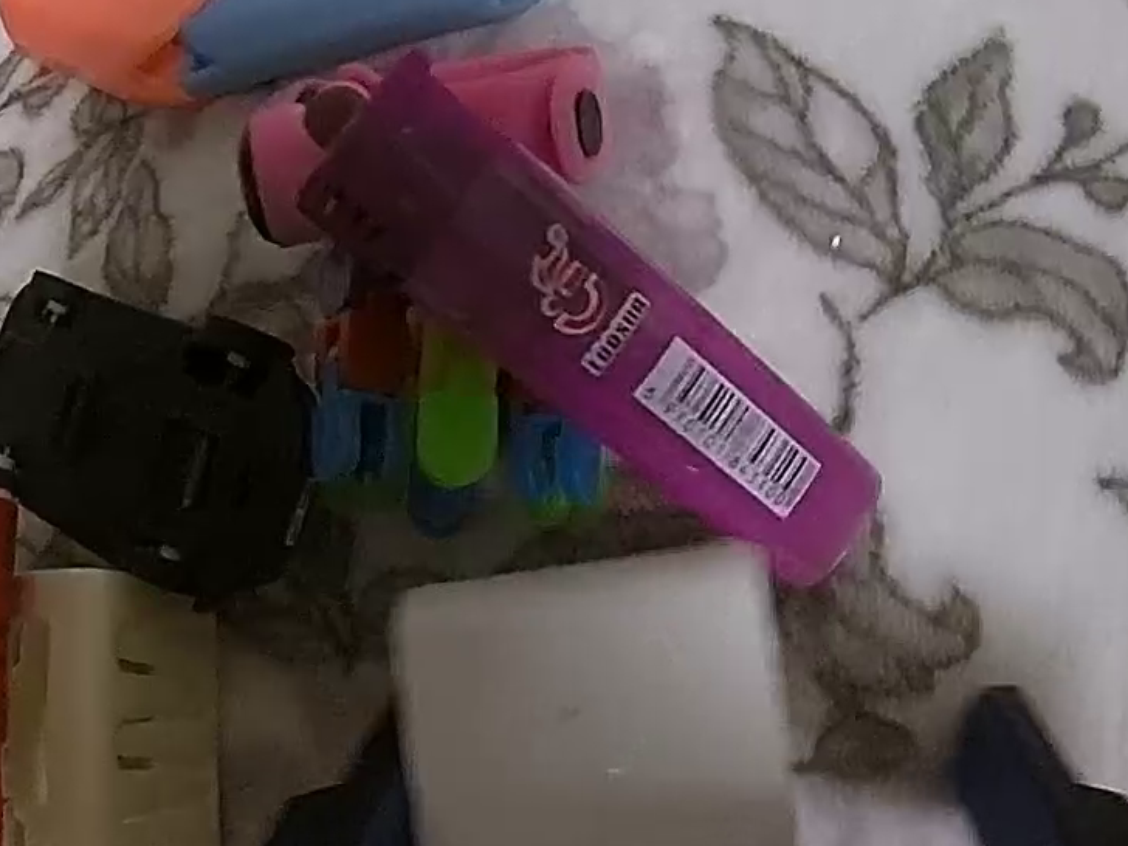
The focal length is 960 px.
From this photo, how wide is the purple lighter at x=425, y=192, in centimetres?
1.9 centimetres.

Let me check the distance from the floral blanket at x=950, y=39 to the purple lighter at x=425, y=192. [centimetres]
10.4 centimetres.

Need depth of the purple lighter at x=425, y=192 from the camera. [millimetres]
88 millimetres.

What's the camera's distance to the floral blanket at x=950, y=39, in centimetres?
15.0 centimetres.

